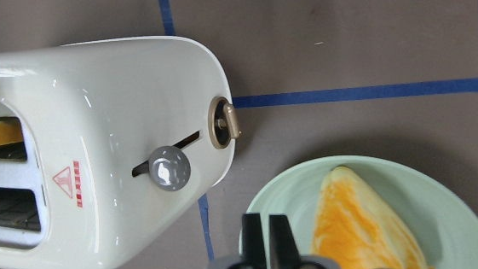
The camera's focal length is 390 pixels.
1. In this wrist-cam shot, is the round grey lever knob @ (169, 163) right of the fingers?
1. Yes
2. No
2. No
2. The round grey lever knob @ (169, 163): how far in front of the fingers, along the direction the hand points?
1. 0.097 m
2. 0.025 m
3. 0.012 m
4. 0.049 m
4. 0.049 m
